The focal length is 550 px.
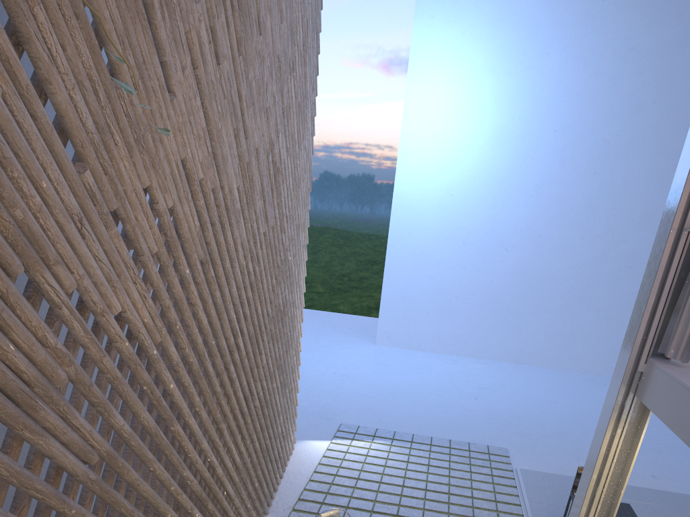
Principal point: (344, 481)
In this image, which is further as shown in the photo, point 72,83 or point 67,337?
point 67,337

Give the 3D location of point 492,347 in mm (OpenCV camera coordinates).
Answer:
(2236, -2020, 8381)

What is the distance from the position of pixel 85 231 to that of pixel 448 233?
7720mm

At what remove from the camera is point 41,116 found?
0.86 metres

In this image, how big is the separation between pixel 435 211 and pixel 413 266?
0.78 m

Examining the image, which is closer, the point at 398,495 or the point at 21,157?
the point at 21,157

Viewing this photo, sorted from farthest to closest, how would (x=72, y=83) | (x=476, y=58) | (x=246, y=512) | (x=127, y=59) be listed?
(x=476, y=58) > (x=246, y=512) > (x=127, y=59) > (x=72, y=83)

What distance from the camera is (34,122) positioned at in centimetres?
86

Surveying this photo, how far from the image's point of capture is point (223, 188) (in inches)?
73.6

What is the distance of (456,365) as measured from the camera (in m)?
7.93

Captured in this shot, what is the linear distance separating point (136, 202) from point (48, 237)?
1.16 ft

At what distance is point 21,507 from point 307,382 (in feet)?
18.3

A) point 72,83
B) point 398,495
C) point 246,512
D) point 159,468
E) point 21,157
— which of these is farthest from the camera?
point 398,495

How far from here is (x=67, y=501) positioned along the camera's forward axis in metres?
1.07

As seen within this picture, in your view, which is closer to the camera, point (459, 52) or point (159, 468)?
point (159, 468)

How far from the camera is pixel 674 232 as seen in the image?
2089mm

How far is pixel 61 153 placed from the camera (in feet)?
3.02

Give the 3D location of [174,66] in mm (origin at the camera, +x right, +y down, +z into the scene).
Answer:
(-407, -990, 1322)

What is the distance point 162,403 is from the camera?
1505 mm

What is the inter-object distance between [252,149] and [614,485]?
7.02 ft

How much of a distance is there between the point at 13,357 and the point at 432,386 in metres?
6.23

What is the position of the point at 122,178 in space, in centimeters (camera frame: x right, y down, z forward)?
(-46, -63, 115)

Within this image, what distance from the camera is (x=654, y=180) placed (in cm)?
716
